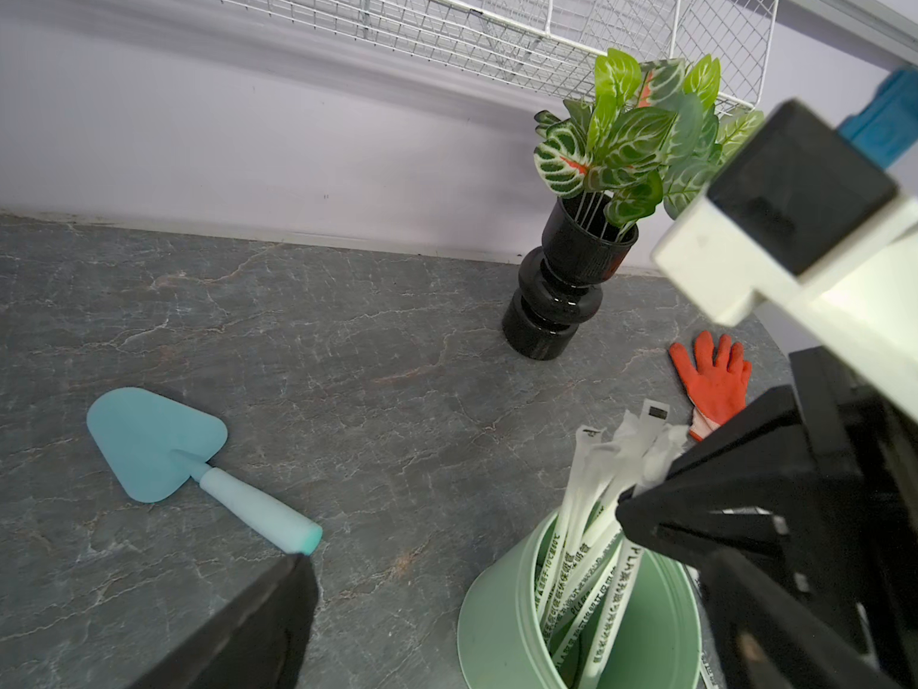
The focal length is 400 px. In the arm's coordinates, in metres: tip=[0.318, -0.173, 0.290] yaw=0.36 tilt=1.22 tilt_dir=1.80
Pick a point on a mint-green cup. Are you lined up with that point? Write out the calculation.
Mint-green cup: at (649, 677)
Where the gripper would land if it went straight down: (376, 681)
Offset right in the image: about 0.143 m
Offset up in the image: about -0.004 m
Image right, in the arm's axes = (cos(yaw), sin(yaw)) = (cos(0.36), sin(0.36)) = (0.936, 0.352)
Image up, in the arm's axes = (-sin(yaw), cos(yaw)) = (-0.352, 0.936)
Move = offset right * image right + offset up * image up = 0.143 * (0.936, 0.352) + (-0.004) * (-0.352, 0.936) = (0.135, 0.047) m
Goal = tip + move = (0.318, -0.173) + (0.135, 0.047) = (0.453, -0.126) m
Length of the move = sqrt(0.135^2 + 0.047^2) = 0.143 m
Lined up (within 0.02 m)? 0.143 >= 0.02, so no
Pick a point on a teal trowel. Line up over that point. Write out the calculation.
Teal trowel: at (159, 440)
Where the gripper would land if it went straight down: (376, 681)
Offset right in the image: about -0.201 m
Offset up in the image: about 0.140 m
Image right, in the arm's axes = (cos(yaw), sin(yaw)) = (cos(0.36), sin(0.36)) = (0.936, 0.352)
Image up, in the arm's axes = (-sin(yaw), cos(yaw)) = (-0.352, 0.936)
Move = offset right * image right + offset up * image up = -0.201 * (0.936, 0.352) + 0.140 * (-0.352, 0.936) = (-0.237, 0.060) m
Goal = tip + move = (0.318, -0.173) + (-0.237, 0.060) = (0.081, -0.113) m
Length of the move = sqrt((-0.237)^2 + 0.060^2) = 0.244 m
Lined up already (within 0.02 m)? 0.244 >= 0.02, so no
